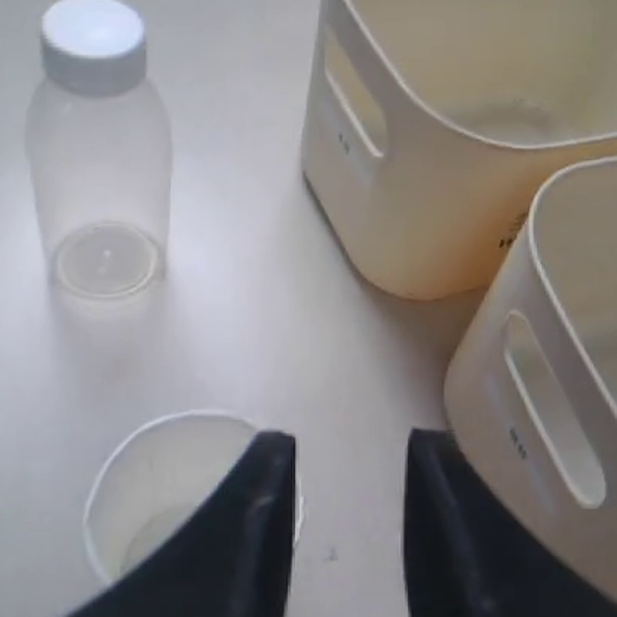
Along the tool axis, the bottle seen at (98, 122) sits beyond the tool tip by 19.2 cm.
The side-to-side move that centers the gripper on the bottle seen at (98, 122) is 9.9 cm left.
